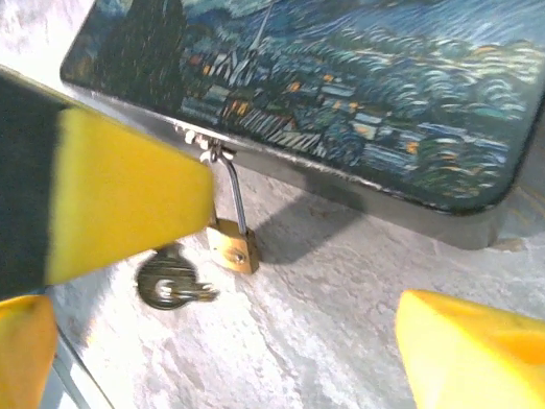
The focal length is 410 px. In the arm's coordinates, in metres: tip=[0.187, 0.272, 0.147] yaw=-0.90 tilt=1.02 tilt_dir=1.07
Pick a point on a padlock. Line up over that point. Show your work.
Padlock: at (233, 244)
Going straight down, the gripper lands at: (372, 333)
Error right in the image ≈ -0.059 m
Error up in the image ≈ 0.046 m
Image right, in the arm's axes = (cos(yaw), sin(yaw)) = (cos(-0.90), sin(-0.90)) = (0.622, -0.783)
Image up, in the arm's axes = (-sin(yaw), cos(yaw)) = (0.783, 0.622)
Move = error right * image right + error up * image up = -0.059 * (0.622, -0.783) + 0.046 * (0.783, 0.622) = (-0.001, 0.075) m
Target = tip + move = (0.187, 0.272) + (-0.001, 0.075) = (0.186, 0.347) m
Length of the move = sqrt((-0.001)^2 + 0.075^2) = 0.075 m
Lined up already (within 0.02 m)? 0.075 >= 0.02, so no
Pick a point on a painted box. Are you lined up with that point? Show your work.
Painted box: at (360, 48)
Going straight down, the gripper lands at: (372, 333)
Error right in the image ≈ 0.034 m (measured parallel to the ground, though from here the point appears left of the landing spot)
Error up in the image ≈ 0.090 m
Image right, in the arm's axes = (cos(yaw), sin(yaw)) = (cos(-0.90), sin(-0.90)) = (0.622, -0.783)
Image up, in the arm's axes = (-sin(yaw), cos(yaw)) = (0.783, 0.622)
Move = error right * image right + error up * image up = 0.034 * (0.622, -0.783) + 0.090 * (0.783, 0.622) = (0.092, 0.029) m
Target = tip + move = (0.187, 0.272) + (0.092, 0.029) = (0.279, 0.301) m
Length of the move = sqrt(0.092^2 + 0.029^2) = 0.096 m
Lined up (within 0.02 m)? 0.096 >= 0.02, so no
